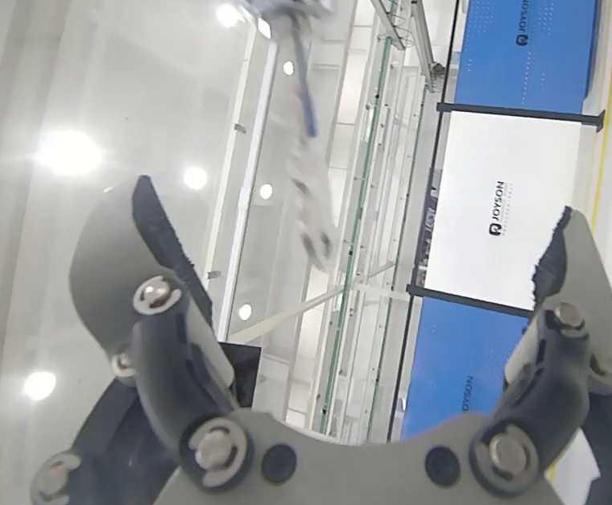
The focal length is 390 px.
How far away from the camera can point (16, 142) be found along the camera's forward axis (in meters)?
3.734

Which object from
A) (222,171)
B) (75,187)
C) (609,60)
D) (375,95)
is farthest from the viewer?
(375,95)

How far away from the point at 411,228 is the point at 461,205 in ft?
8.460

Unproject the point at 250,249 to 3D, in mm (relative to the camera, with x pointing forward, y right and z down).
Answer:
(5182, -712, -52)

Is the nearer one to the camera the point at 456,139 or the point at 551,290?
the point at 551,290

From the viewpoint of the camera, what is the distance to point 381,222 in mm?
5601

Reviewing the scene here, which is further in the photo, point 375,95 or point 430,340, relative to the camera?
point 375,95

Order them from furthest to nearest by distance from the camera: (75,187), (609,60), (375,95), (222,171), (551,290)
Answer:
(375,95), (222,171), (75,187), (609,60), (551,290)

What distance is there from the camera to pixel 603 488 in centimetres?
6.8

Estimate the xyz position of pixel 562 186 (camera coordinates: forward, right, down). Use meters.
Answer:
(2.506, 1.846, -0.454)

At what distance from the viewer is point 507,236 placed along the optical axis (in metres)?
2.688

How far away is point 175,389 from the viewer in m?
0.078

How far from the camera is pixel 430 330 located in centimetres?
297.3

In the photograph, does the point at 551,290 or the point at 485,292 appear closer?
the point at 551,290

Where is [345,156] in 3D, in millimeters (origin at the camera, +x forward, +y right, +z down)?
(5712, 579, -1441)

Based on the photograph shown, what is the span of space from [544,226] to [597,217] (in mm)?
400

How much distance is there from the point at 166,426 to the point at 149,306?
0.082 ft

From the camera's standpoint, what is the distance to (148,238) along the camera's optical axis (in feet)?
0.327

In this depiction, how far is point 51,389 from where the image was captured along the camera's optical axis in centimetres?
415.8

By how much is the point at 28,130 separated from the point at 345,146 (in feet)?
12.327

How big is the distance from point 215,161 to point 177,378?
16.662ft

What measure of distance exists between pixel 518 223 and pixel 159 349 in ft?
9.932

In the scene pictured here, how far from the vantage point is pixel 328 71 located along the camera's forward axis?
18.388ft
